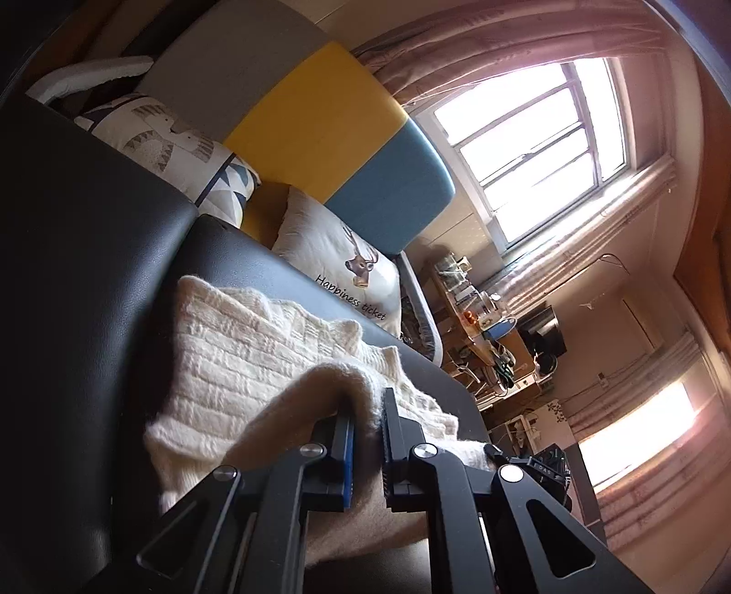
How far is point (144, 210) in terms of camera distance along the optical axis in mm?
211

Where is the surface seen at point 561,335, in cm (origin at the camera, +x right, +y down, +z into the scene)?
(193.3, 15.7, 227.1)

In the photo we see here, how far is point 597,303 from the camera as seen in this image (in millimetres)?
2184

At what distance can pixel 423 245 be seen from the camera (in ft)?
4.699

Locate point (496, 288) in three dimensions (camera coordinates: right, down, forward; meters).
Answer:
(0.832, -0.197, 1.639)

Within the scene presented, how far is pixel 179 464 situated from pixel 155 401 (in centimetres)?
5.4

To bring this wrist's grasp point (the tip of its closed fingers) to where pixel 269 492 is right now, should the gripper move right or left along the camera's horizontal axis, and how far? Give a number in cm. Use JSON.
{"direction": "left", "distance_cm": 2.4}

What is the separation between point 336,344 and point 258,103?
0.710 meters

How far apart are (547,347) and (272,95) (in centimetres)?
287.8

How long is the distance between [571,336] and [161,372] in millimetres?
3314

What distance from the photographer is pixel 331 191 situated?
0.818 m

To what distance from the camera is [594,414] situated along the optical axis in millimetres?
2054

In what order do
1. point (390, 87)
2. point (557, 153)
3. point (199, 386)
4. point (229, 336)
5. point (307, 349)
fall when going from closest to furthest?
1. point (199, 386)
2. point (229, 336)
3. point (307, 349)
4. point (390, 87)
5. point (557, 153)

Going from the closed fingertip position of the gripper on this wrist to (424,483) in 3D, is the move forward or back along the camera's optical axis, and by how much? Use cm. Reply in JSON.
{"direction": "back", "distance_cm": 6.0}

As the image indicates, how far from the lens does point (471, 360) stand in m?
1.536

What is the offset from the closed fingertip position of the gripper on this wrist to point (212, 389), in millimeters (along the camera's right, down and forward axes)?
(-102, 12, 33)

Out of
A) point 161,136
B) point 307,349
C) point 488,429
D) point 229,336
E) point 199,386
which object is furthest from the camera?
point 488,429

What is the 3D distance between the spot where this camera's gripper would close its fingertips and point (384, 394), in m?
0.017

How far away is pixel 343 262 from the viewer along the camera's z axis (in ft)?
2.504

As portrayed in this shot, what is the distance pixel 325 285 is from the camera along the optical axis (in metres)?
0.728

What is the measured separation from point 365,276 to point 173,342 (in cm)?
68.1

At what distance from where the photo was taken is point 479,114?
97.2 cm

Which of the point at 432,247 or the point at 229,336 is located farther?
the point at 432,247

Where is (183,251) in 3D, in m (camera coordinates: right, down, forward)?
(-0.190, -0.070, 0.243)

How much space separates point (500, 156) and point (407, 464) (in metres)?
1.567

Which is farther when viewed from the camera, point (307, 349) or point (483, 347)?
point (483, 347)

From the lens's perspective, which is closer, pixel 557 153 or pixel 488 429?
pixel 557 153
